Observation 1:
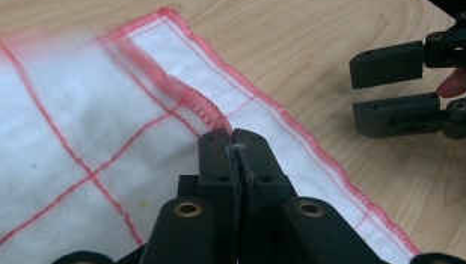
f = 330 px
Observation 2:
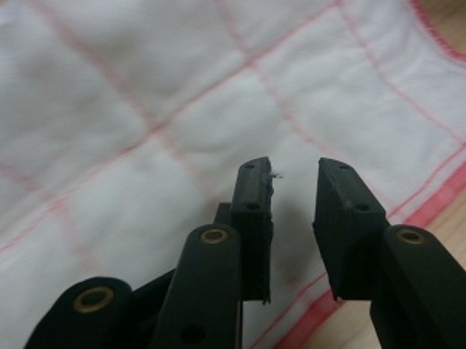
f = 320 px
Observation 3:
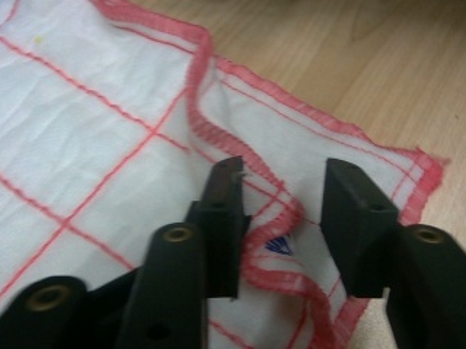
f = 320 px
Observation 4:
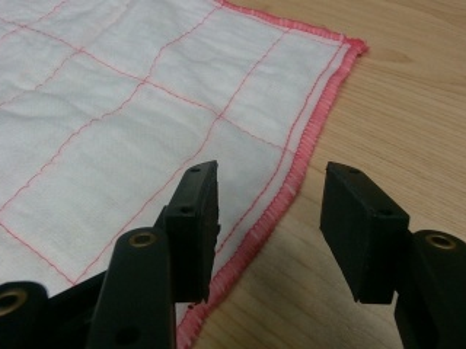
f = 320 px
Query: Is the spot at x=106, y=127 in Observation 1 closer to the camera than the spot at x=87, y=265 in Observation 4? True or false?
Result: false
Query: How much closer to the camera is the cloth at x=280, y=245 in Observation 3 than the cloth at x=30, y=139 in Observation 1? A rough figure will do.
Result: 4 centimetres
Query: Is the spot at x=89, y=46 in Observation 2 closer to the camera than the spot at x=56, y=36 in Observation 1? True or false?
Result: true
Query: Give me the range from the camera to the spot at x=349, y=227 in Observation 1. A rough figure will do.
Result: 7 centimetres
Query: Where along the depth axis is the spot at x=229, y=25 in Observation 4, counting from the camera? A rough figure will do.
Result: 19 centimetres
